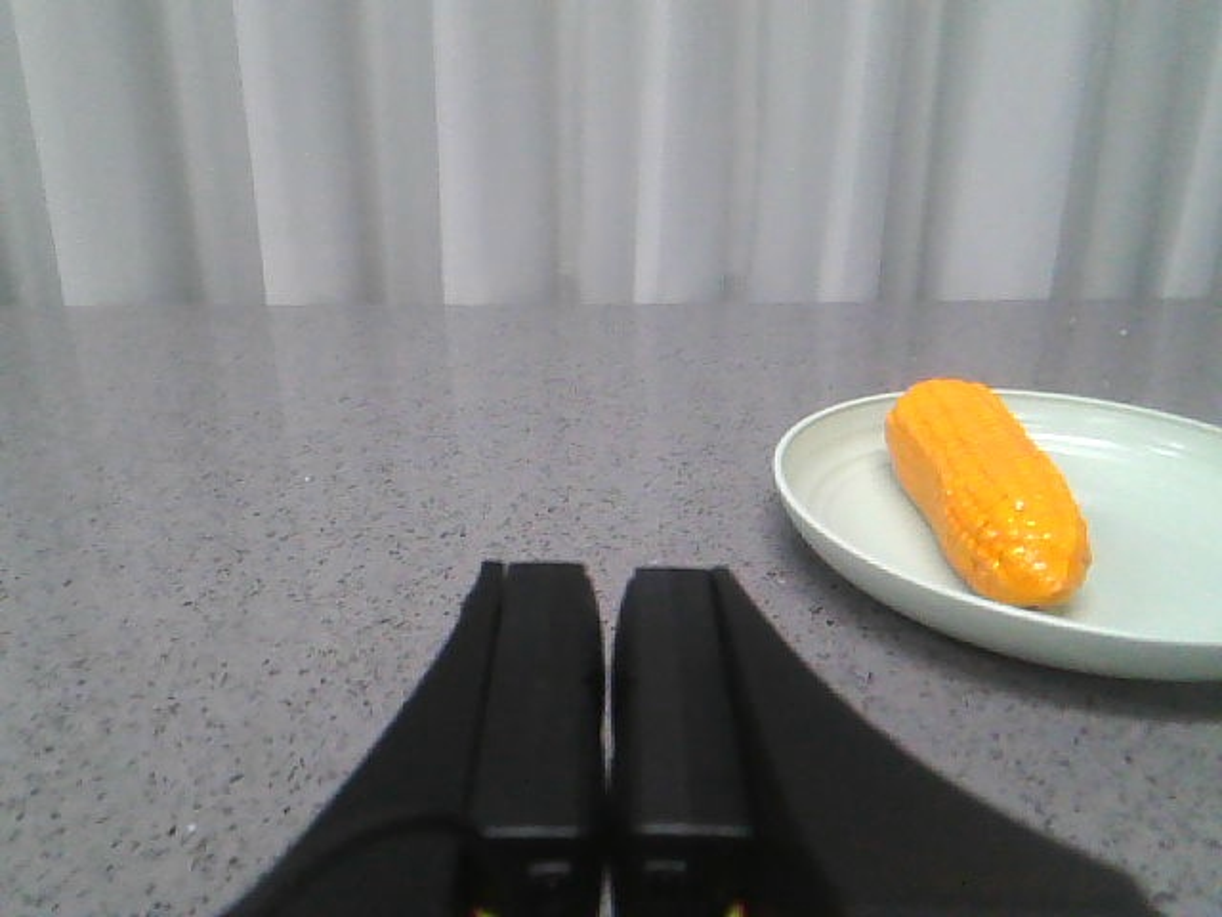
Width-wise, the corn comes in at 4.5 centimetres.
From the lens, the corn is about 29.7 centimetres away.
